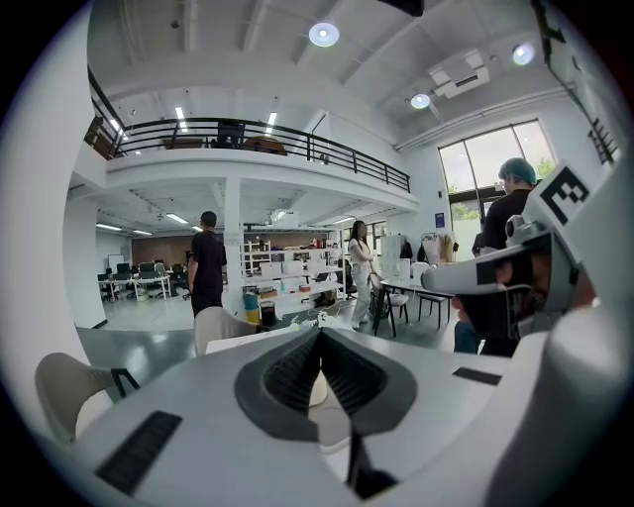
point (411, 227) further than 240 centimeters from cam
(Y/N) Y
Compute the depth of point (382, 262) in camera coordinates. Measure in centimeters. 542.7 centimeters, roughly.
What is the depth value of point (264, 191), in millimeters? Its depth is about 3371 millimeters.
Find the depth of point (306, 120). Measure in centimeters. Roughly 415.1 centimeters.
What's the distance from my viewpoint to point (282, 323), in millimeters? It's roughly 2285 millimeters from the lens.
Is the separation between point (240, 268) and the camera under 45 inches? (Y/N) N
